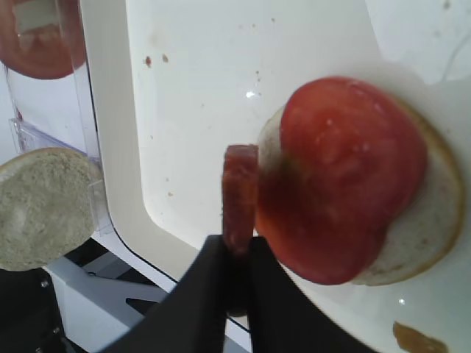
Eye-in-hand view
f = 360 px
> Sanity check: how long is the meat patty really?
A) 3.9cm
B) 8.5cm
A
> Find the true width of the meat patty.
1.1cm
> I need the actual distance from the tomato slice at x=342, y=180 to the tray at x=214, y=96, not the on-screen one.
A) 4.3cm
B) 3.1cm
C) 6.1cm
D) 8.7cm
D
